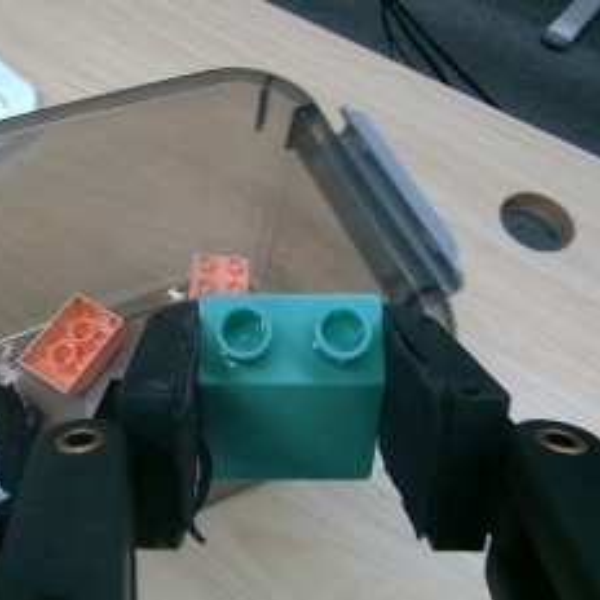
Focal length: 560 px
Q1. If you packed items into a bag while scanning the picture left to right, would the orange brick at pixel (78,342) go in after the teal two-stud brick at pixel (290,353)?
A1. no

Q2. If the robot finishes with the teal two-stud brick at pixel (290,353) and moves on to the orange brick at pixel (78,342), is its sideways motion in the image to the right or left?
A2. left

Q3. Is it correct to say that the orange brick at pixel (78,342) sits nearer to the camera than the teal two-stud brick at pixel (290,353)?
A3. no

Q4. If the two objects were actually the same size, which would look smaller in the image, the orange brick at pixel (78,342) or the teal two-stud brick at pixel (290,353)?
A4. the orange brick

